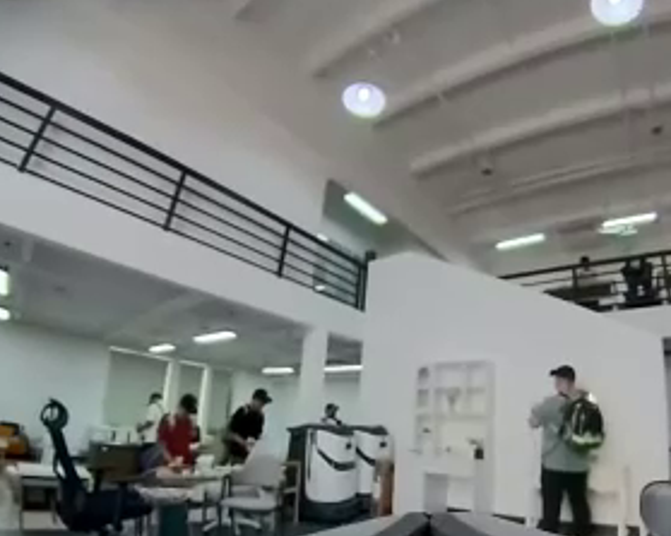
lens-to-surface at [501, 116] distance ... 5.48 m
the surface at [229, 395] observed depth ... 8.02 m
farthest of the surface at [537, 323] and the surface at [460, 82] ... The surface at [460, 82]
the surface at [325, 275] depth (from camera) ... 5.41 m
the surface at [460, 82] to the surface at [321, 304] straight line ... 3.74 m
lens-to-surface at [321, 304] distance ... 4.75 m
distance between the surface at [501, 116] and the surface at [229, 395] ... 7.83 m
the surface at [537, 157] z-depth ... 5.92 m
